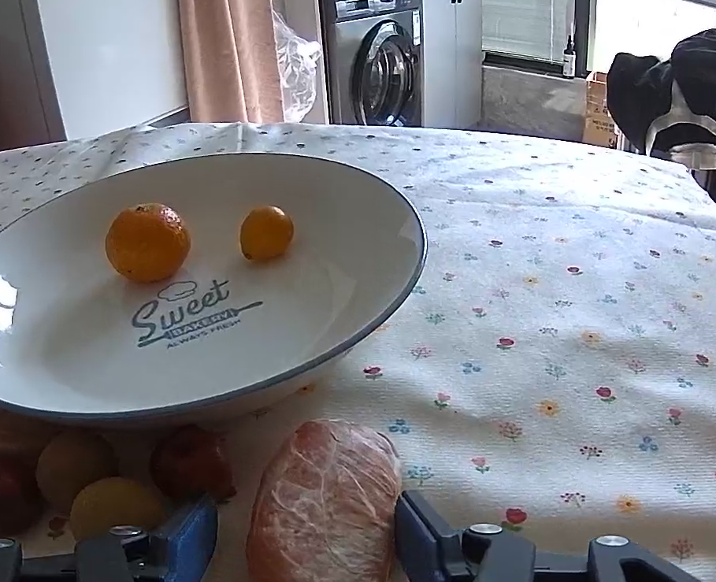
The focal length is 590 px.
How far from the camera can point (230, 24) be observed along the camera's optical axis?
1.160 metres

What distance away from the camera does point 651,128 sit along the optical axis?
1008mm

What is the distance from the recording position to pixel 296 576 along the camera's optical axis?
4.67 inches

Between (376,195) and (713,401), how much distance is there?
0.171m

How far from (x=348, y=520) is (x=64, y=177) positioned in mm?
411

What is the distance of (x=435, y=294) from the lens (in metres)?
0.266

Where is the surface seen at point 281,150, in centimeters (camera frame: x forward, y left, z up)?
(44.4, 5.7, 11.0)

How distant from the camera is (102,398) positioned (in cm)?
20.2

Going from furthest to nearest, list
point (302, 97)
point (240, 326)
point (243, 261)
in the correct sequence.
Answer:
point (302, 97) > point (243, 261) > point (240, 326)

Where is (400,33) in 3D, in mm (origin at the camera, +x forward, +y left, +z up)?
(1898, -160, 894)

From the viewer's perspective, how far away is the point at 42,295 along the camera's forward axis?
0.253 metres

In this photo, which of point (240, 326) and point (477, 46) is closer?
point (240, 326)

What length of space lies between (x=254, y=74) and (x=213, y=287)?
44.96 inches

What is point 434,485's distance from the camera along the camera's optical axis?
0.568ft

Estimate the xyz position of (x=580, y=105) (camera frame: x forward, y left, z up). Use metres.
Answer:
(2.506, -1.039, 0.875)

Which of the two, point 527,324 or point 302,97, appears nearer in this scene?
point 527,324

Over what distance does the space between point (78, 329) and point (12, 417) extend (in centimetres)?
6.9

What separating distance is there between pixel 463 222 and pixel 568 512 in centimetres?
19.5

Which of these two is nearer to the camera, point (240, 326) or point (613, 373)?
point (613, 373)

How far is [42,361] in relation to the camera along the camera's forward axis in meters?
0.219

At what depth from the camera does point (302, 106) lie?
1.512 meters

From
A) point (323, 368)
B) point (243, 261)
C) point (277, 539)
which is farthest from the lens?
point (243, 261)

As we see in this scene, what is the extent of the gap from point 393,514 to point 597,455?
0.086 meters
